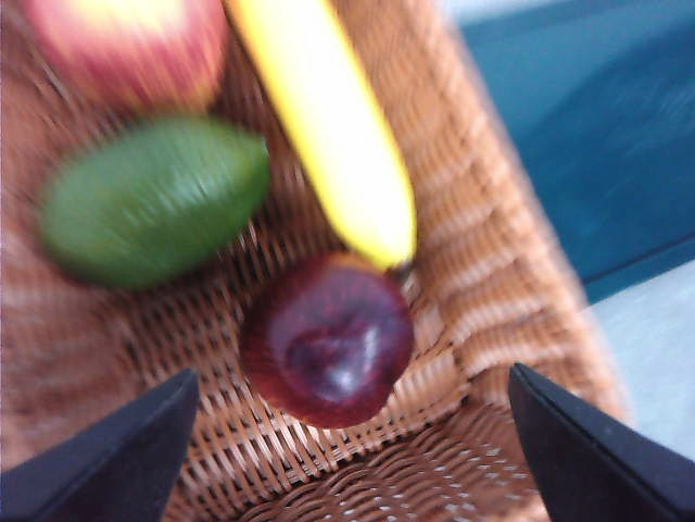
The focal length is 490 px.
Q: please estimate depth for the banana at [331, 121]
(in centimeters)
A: Approximately 19.4 cm.
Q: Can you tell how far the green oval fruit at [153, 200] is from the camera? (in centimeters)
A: 16.7 cm, roughly.
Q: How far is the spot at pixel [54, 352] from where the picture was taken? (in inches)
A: I'd say 6.7 in.
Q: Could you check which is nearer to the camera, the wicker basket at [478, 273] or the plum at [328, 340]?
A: The plum is closest.
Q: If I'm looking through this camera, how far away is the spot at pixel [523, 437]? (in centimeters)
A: It's 11.2 cm away.
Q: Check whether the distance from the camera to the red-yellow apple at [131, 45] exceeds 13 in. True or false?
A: false
